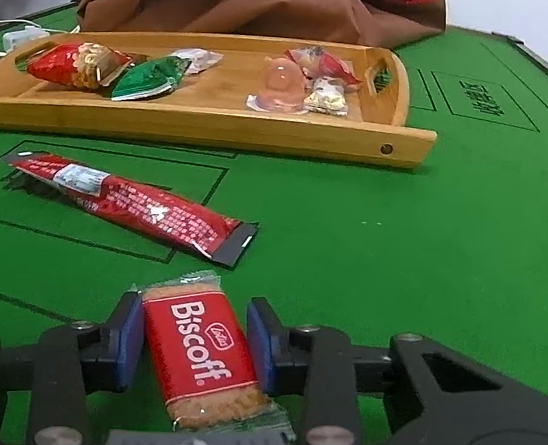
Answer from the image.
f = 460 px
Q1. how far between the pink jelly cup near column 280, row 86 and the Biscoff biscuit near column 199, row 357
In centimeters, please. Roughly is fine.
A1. roughly 25 centimeters

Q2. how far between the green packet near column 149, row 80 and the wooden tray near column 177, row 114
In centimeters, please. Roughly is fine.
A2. roughly 8 centimeters

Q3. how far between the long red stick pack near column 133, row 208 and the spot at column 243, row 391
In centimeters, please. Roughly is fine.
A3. roughly 13 centimeters

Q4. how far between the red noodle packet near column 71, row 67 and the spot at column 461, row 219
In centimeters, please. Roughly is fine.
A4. roughly 32 centimeters

